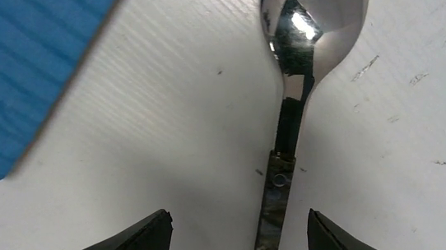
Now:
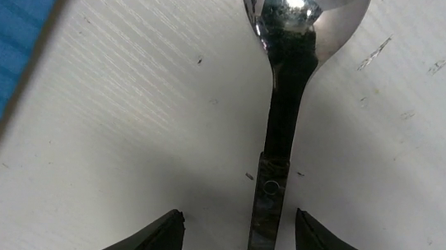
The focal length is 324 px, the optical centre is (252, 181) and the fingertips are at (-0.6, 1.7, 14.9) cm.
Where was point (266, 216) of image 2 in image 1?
[274, 206]
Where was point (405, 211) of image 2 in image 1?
[393, 202]
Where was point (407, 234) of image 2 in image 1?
[395, 223]
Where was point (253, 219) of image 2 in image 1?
[262, 209]
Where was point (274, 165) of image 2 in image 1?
[283, 161]
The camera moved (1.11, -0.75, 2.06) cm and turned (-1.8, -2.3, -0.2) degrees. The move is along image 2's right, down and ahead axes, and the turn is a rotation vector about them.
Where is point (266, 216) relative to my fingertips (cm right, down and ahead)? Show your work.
In image 1: (274, 206)
Lens distortion: small
Corrected for the turn = (274, 206) rotated by (1.8, 2.3, 0.2) degrees = (287, 196)
Shift in x = 287 − 266 = 21 px
Pixels from centre = 287 − 252 = 35 px
Depth = (focal length × move right − pixels from centre × move ahead) / shift = (324 × 1.11 − 35 × 2.06) / 21 = (359.64 − 72.1) / 21 = 287.54 / 21 = 13.7 cm
Right of the camera = (x − centre x) × depth / focal length = (266 − 252) × 13.7 / 324 = 0.6 cm
Down from the camera = (y − centre y) × depth / focal length = (216 − 181) × 13.7 / 324 = 1.5 cm
From the fingertips = (right, down, depth) − fingertips = (0.6, 1.5, 13.7) − (-0.6, 1.7, 14.9) = (1.2, -0.2, -1.2) cm
Between the fingers? maybe
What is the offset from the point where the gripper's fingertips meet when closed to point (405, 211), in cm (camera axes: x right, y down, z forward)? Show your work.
In image 1: (393, 202)
Lens distortion: small
Corrected for the turn = (393, 202) rotated by (1.8, 2.3, 0.2) degrees = (408, 193)
Shift in y = 193 − 211 = -18 px
Pixels from centre = 193 − 181 = 12 px
Depth = (focal length × move down − pixels from centre × move ahead) / shift = (324 × (-0.75) − 12 × 2.06) / (-18) = (-243 − 24.72) / (-18) = -267.72 / (-18) = 14.9 cm
Right of the camera = (x − centre x) × depth / focal length = (405 − 252) × 14.9 / 324 = 7.0 cm
Down from the camera = (y − centre y) × depth / focal length = (211 − 181) × 14.9 / 324 = 1.4 cm
From the fingertips = (right, down, depth) − fingertips = (7.0, 1.4, 14.9) − (-0.6, 1.7, 14.9) = (7.6, -0.3, 0.0) cm
Between the fingers? no
